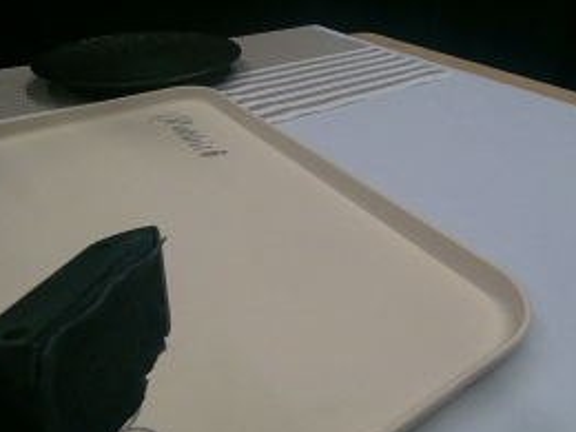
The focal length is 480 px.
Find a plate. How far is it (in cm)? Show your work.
Position in the image: (109, 65)
Endpoints: (39, 75), (237, 47)
Size in pixels = √((237 − 39)² + (75 − 47)²) = 200 px
Actual size ≈ 20.1 cm
Distance from the camera = focal length × actual size ÷ size in pixels = 480 × 20.1 ÷ 200 = 48.2 cm
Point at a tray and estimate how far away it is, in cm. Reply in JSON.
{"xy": [344, 317], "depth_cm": 22.0}
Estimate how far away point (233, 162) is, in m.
0.346
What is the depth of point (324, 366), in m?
0.197
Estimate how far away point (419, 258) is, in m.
0.255
